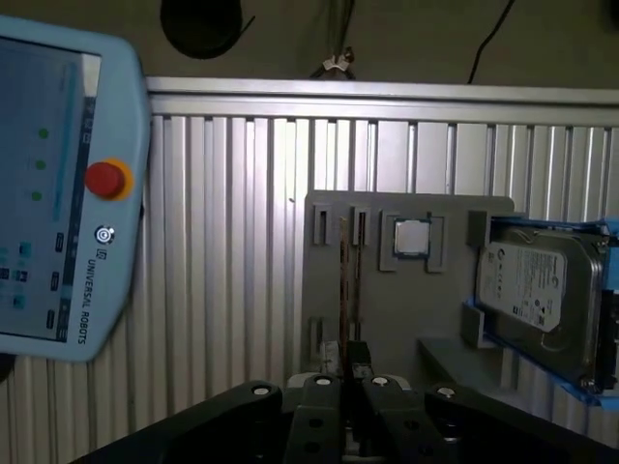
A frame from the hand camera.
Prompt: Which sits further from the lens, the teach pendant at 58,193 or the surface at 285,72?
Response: The surface at 285,72

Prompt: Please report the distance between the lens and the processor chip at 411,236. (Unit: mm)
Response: 361 mm

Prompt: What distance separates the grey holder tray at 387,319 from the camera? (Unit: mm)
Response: 379 mm

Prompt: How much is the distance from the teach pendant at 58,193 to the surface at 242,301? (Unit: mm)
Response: 192 mm

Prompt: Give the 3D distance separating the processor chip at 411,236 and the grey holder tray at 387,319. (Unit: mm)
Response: 86 mm

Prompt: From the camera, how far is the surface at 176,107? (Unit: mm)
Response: 363 mm

